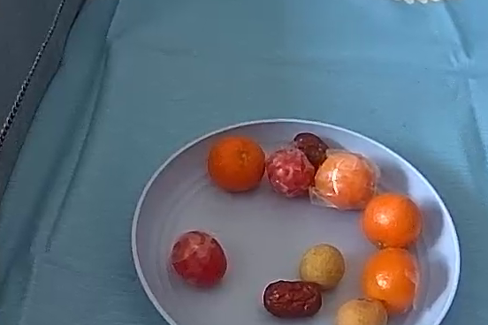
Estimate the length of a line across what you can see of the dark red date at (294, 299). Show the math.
Physical size ≈ 3.4 cm
Endpoints: (263, 299), (322, 299)
Size in pixels = 322 - 263 = 59 px
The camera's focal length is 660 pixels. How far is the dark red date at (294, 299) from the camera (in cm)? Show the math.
Depth = focal length · physical size / size in pixels = 660 · 3.4 / 59 = 38.0 cm
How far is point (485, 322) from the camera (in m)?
0.368
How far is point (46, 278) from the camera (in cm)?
38.5
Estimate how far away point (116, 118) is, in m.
0.477
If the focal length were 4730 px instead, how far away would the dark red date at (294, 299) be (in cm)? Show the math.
Depth = focal length · physical size / size in pixels = 4730 · 3.4 / 59 = 272.6 cm
